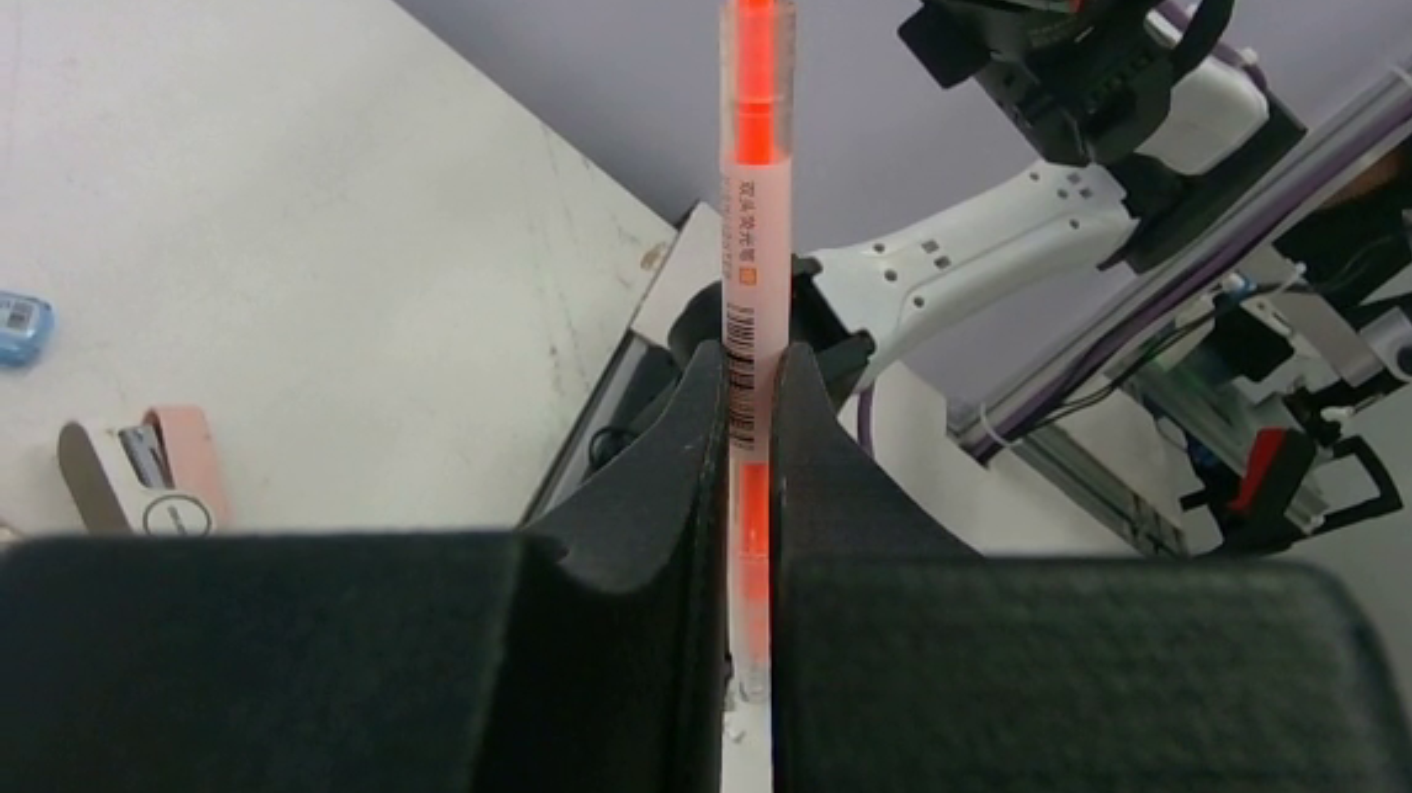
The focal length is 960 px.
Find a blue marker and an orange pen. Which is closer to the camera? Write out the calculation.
Blue marker: pixel (25, 316), depth ~ 34.6 cm
Orange pen: pixel (757, 13), depth ~ 12.0 cm
Depths: 12.0 < 34.6
Closer: orange pen
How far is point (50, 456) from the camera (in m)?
0.334
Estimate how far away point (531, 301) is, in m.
0.565
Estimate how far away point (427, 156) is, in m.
0.589
